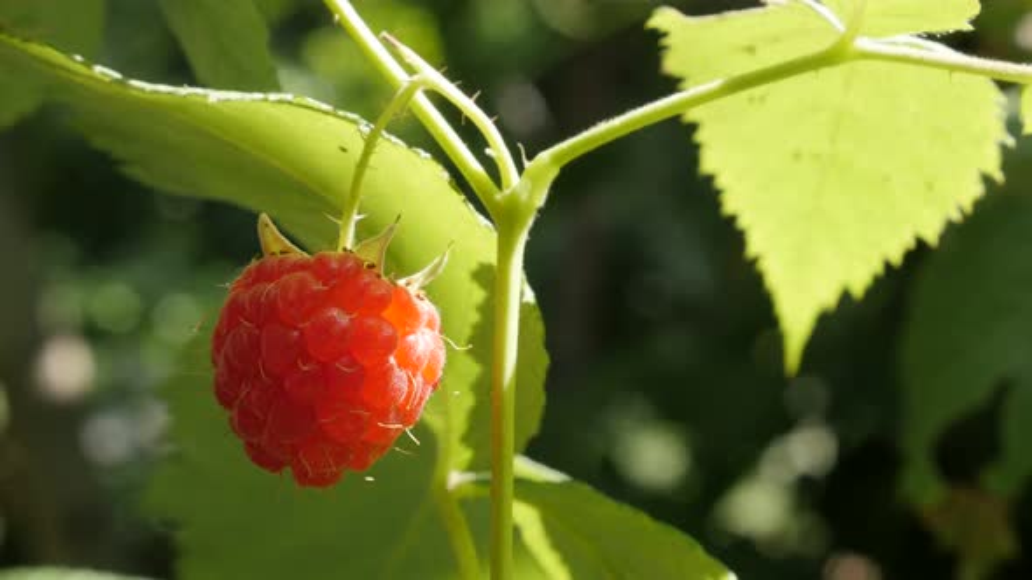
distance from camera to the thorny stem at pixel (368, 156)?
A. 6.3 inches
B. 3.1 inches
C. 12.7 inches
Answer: A
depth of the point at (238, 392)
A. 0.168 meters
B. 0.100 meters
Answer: A
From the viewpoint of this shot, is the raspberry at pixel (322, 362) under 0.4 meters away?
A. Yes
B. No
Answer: A
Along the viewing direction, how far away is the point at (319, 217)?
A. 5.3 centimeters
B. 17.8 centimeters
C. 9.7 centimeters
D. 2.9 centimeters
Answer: B
